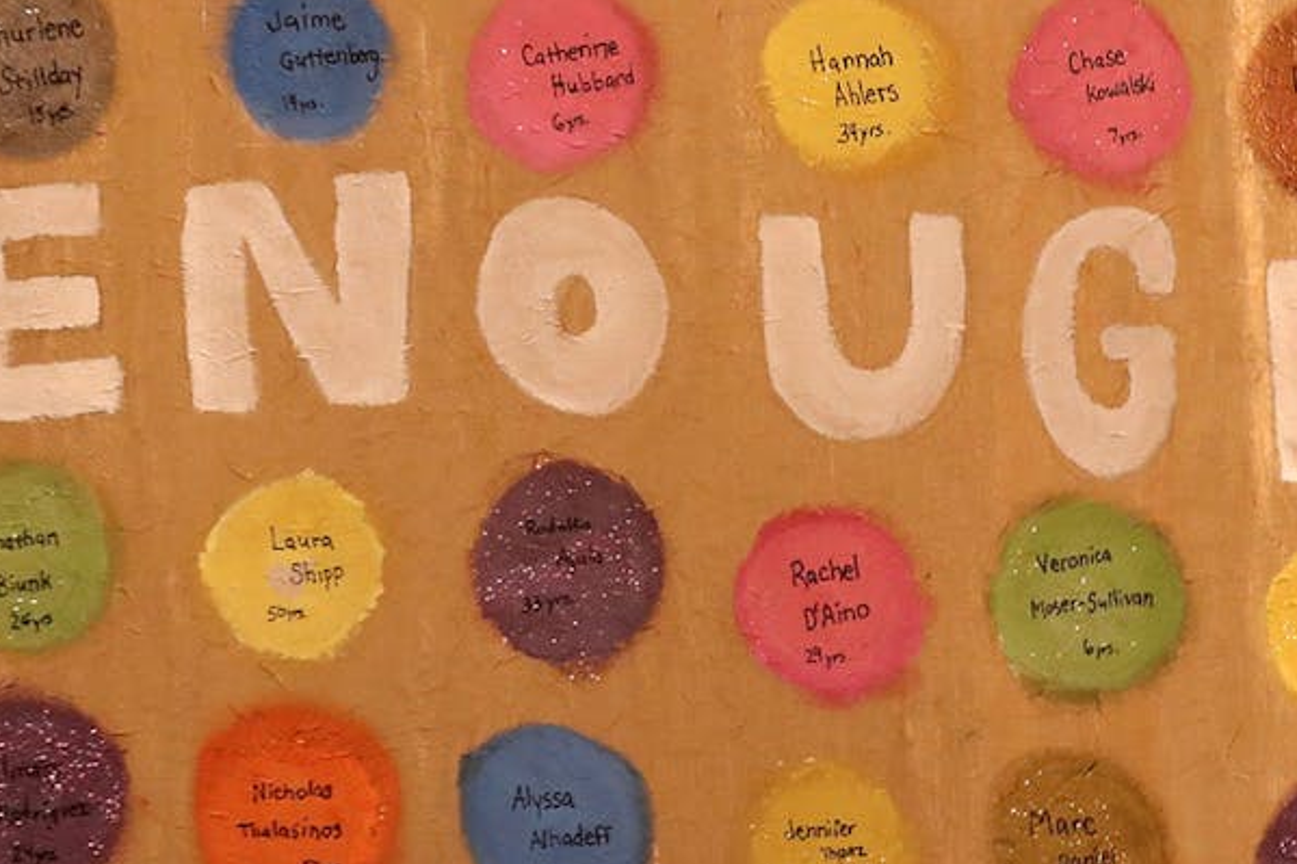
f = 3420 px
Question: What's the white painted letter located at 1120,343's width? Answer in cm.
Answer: 4.4 cm.

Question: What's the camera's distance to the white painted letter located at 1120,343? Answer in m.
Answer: 1.037 m.

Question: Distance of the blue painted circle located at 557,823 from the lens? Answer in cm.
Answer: 104.8 cm.

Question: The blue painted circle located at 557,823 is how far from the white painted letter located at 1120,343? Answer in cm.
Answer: 22.7 cm.

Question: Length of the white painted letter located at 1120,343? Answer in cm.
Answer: 8.0 cm.

